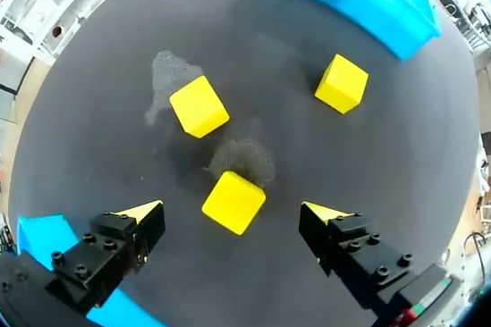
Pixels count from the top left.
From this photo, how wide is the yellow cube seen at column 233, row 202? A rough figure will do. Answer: Something like 3cm.
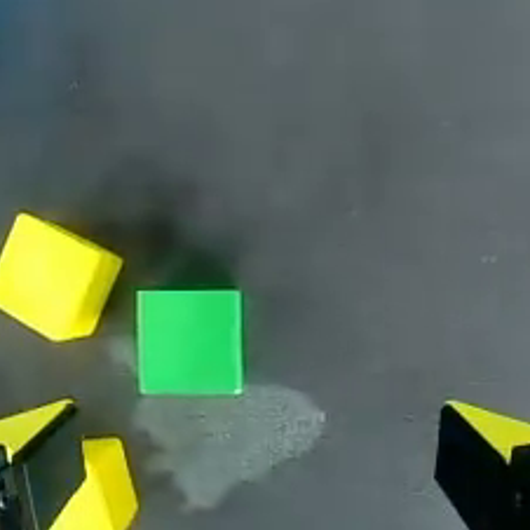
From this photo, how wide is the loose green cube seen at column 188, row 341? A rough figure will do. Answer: Something like 3cm.
